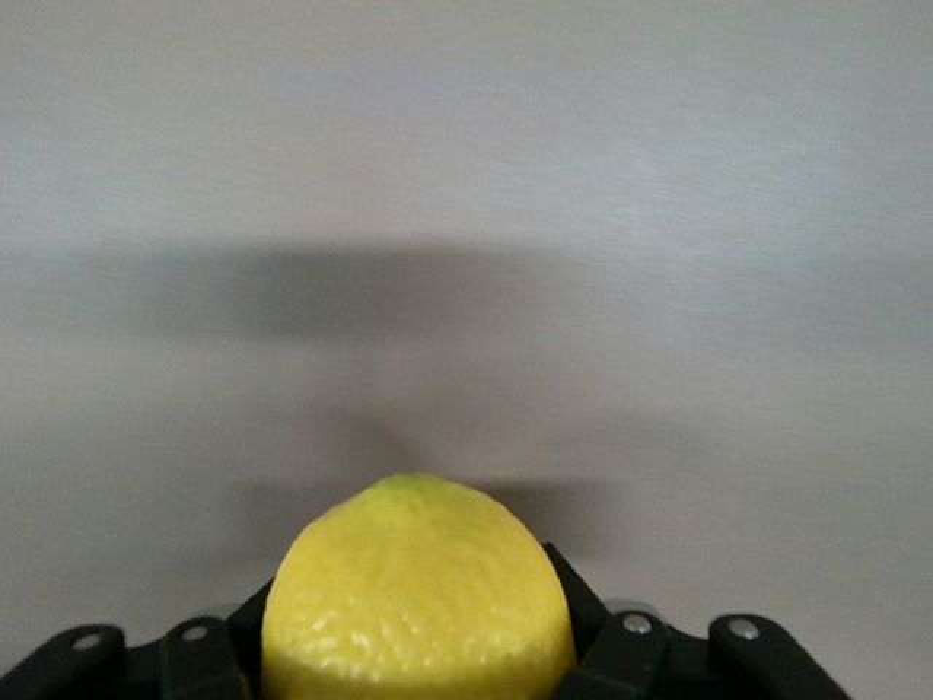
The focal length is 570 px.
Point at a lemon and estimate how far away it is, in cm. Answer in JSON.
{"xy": [416, 591], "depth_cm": 10.3}
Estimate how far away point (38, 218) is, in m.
0.179
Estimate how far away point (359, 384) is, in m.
0.185
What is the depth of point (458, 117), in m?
0.167
